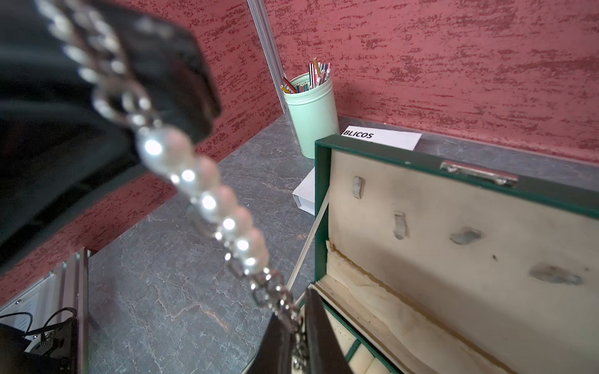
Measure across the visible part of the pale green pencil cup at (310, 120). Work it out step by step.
Physical size: about 9.6 cm
Edges: (294, 126), (336, 113)
Size in pixels = sqrt((336 - 294)^2 + (126 - 113)^2) = 44 px
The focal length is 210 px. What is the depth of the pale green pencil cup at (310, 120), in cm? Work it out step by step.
Distance from the camera = focal length * physical size / size in pixels = 210 * 9.6 / 44 = 45.8 cm
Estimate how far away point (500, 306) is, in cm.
13.8
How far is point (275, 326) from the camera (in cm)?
7.2
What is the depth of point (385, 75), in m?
0.49
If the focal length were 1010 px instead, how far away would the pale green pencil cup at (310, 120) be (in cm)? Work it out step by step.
Distance from the camera = focal length * physical size / size in pixels = 1010 * 9.6 / 44 = 220.4 cm
